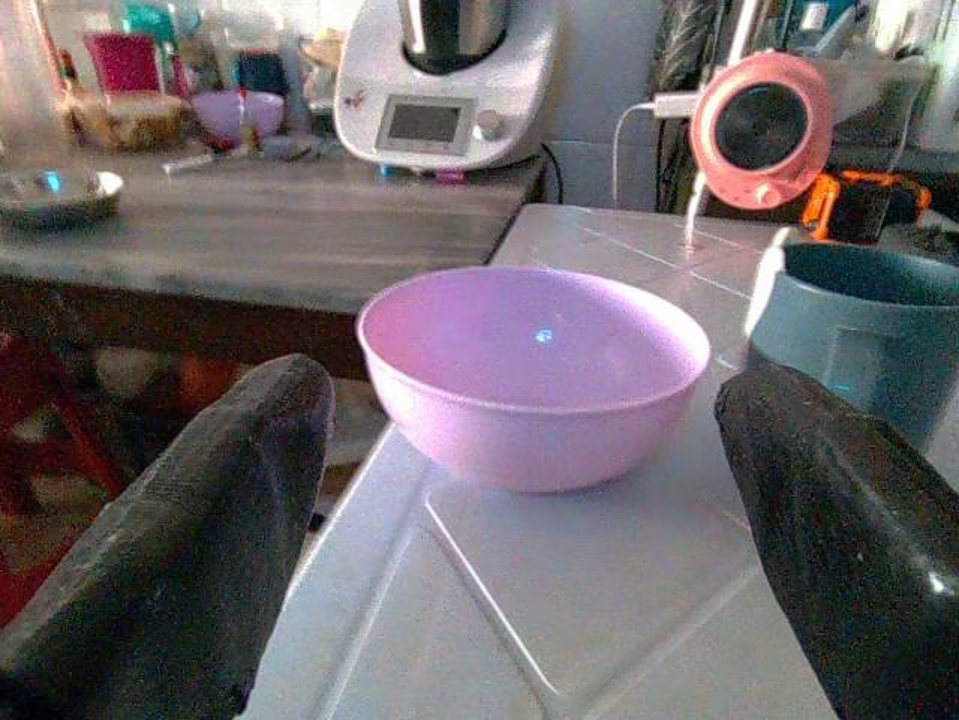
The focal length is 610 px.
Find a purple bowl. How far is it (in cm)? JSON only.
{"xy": [531, 369], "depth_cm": 29.3}
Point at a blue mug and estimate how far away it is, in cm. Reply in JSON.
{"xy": [856, 338], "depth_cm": 20.5}
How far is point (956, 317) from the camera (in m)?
0.199
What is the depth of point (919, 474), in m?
0.065
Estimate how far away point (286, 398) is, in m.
0.083
